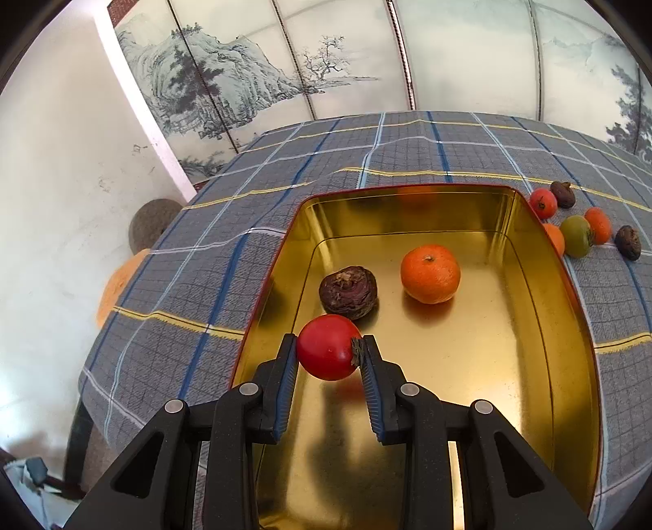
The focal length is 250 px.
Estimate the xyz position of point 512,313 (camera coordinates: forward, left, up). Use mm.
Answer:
(138, -129, -26)

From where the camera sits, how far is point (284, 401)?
7.9cm

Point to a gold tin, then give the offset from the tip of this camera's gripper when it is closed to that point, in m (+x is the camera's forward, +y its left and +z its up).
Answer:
[530,367], offset (-0.019, -0.129, -0.023)

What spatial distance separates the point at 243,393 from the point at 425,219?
0.181 meters

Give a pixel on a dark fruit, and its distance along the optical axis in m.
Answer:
(347,291), 0.159 m

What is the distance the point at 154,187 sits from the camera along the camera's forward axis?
1293 millimetres

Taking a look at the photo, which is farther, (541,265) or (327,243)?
(327,243)

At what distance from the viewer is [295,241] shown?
180 millimetres

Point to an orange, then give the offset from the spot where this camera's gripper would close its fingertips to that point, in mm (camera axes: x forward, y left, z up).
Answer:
[430,273], offset (11, -63, 36)

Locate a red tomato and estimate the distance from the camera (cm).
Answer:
[327,347], 11.1 cm

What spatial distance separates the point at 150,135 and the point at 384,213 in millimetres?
1776

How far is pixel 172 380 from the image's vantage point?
174 mm

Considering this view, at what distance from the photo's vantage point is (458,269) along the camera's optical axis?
147 mm

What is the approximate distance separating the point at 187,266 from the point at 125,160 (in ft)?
4.908

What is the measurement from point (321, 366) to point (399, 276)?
0.103m

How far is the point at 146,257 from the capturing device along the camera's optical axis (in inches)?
13.20

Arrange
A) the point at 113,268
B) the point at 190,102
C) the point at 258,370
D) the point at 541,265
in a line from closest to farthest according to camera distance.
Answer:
the point at 258,370 < the point at 541,265 < the point at 190,102 < the point at 113,268

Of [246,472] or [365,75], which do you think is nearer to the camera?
[246,472]

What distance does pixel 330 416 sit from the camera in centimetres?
13.3

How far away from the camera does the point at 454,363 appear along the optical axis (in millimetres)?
133

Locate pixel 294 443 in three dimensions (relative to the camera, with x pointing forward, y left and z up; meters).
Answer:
(0.126, 0.020, -0.101)
